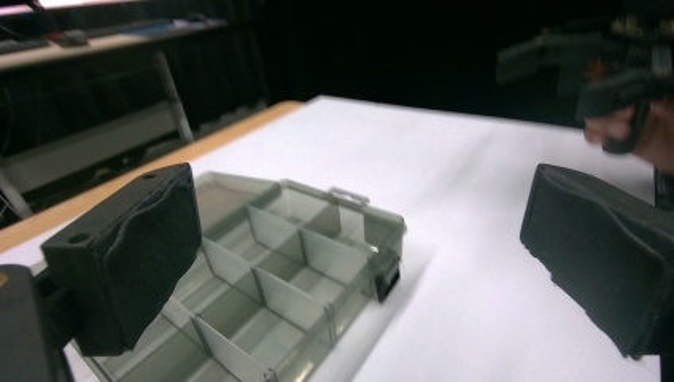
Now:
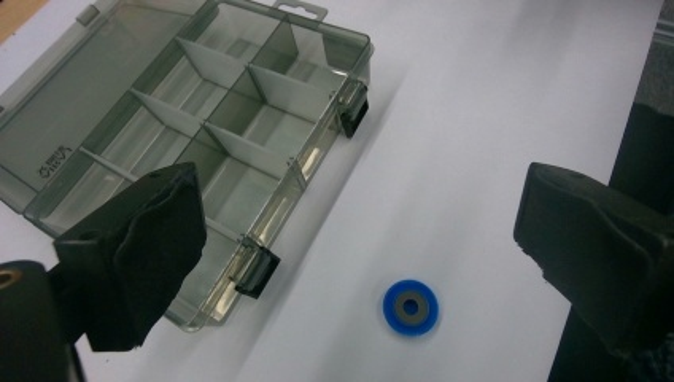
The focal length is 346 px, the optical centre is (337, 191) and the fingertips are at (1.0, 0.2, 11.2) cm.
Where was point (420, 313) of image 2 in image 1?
out of view
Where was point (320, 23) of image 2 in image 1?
[363, 206]
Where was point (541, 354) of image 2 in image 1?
out of view
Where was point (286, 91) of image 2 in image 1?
[329, 254]
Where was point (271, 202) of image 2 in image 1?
[298, 347]
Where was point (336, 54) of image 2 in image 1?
[373, 233]
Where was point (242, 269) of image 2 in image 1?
out of view
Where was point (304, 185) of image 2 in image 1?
[334, 340]
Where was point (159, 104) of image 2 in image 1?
[220, 249]
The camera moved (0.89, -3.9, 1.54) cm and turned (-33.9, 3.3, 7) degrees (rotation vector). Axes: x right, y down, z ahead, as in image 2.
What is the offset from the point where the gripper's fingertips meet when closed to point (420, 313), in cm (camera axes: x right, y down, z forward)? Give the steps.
Match in image 1: out of view, so can't triangulate
Estimated depth ≈ 18.4 cm
Right of the camera = (x - centre x) * depth / focal length = (420 - 337) * 18.4 / 346 = 4.4 cm
Down from the camera = (y - centre y) * depth / focal length = (313 - 191) * 18.4 / 346 = 6.5 cm
Offset = (right, down, depth) - fingertips = (4.4, 6.5, 18.4) - (1.0, 0.2, 11.2) = (3.4, 6.3, 7.2) cm
Between the fingers? no
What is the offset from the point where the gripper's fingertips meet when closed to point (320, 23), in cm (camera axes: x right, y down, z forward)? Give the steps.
Match in image 1: (363, 206)
Lens distortion: small
Corrected for the turn = (363, 206) rotated by (33.9, -3.3, -7) degrees = (333, -22)
Shift in y = -22 - 23 = -45 px
Pixels from centre = -22 - 191 = -213 px
Depth = (focal length * move down - pixels from centre * move ahead) / shift = (346 * (-3.9) - (-213) * 1.54) / (-45) = (-1349.4 - (-328.02)) / (-45) = -1021.38 / (-45) = 22.7 cm
Right of the camera = (x - centre x) * depth / focal length = (320 - 337) * 22.7 / 346 = -1.1 cm
Down from the camera = (y - centre y) * depth / focal length = (23 - 191) * 22.7 / 346 = -11.0 cm
Offset = (right, down, depth) - fingertips = (-1.1, -11.0, 22.7) - (1.0, 0.2, 11.2) = (-2.1, -11.2, 11.5) cm
Between the fingers? no
